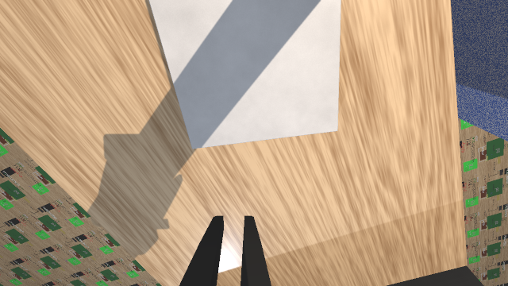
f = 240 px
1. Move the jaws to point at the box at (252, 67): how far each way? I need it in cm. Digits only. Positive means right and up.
[+0.8, +4.2]
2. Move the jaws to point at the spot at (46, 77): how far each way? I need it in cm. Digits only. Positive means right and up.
[-23.3, +2.7]
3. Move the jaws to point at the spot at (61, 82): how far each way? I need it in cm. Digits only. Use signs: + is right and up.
[-21.7, +2.1]
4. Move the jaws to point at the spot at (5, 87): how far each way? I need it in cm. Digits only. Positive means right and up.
[-28.6, +1.5]
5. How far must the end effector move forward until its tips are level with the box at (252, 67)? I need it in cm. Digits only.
17.5
